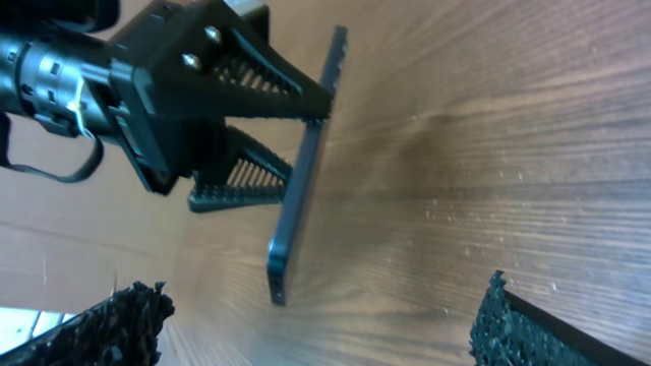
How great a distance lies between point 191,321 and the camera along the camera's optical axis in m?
0.589

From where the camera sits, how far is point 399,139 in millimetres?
319

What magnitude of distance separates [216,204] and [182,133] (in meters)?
0.051

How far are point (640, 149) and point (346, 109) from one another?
0.940 ft

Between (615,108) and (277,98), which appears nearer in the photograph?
(277,98)

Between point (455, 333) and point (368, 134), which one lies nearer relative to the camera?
point (455, 333)

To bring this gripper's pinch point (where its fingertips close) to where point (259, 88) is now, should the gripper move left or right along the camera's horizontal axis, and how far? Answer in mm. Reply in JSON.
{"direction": "left", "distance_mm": 29}

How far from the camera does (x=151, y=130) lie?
0.152 meters

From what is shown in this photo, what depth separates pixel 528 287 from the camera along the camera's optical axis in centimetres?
19.1

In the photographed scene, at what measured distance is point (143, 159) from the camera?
6.84 inches

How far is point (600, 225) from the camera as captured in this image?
0.570ft

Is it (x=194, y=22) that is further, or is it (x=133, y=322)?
(x=194, y=22)

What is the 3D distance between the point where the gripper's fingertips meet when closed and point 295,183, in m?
0.061

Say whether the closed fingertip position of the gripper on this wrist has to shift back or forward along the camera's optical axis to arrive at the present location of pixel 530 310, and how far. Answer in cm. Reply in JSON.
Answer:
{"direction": "back", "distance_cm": 2.0}

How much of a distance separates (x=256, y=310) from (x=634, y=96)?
0.410m

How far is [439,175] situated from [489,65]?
3.81 inches

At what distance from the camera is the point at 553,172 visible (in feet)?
0.656

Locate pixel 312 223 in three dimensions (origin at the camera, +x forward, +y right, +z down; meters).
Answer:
(0.387, -0.011, 0.049)

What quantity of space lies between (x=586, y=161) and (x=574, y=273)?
6.5 centimetres

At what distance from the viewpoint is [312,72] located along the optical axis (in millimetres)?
532

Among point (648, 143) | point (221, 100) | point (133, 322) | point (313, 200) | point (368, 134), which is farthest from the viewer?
point (313, 200)

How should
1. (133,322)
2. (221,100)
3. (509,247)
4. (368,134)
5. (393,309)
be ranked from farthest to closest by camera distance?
1. (368,134)
2. (393,309)
3. (509,247)
4. (221,100)
5. (133,322)

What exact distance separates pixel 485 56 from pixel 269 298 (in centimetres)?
34.7

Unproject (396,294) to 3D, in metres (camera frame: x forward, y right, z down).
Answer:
(0.262, 0.058, 0.090)

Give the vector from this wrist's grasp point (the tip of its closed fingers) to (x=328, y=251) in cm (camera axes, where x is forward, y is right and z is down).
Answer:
(25.2, 0.6, 3.9)

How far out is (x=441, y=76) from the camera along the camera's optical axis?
302 mm

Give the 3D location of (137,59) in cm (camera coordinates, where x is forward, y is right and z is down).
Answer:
(13.0, -7.3, -4.9)
